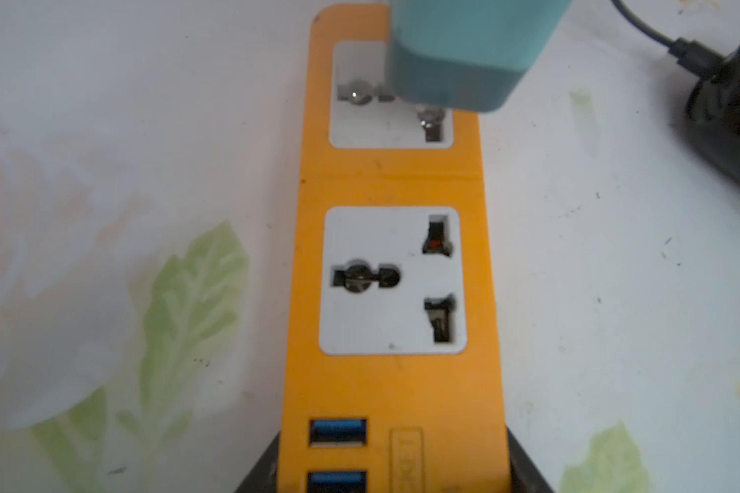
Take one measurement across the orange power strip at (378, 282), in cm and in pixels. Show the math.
Physical size ≈ 4.8 cm
Edge pixels: (292, 282), (491, 282)
Size in pixels = 491 - 292 = 199 px
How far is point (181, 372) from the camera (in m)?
0.100
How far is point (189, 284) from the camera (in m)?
0.107
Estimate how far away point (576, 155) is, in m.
0.133
